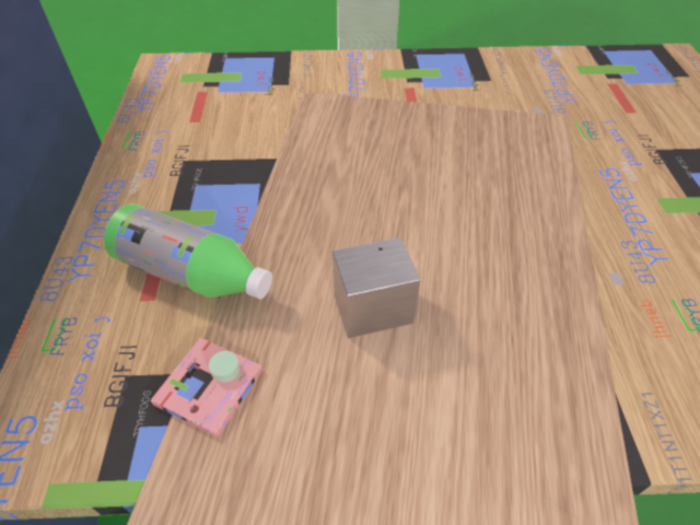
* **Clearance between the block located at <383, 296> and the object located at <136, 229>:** 0.06 meters
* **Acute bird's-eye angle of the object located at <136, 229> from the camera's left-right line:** 25°
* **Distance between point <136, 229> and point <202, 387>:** 0.18 meters
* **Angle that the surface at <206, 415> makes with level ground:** 0°
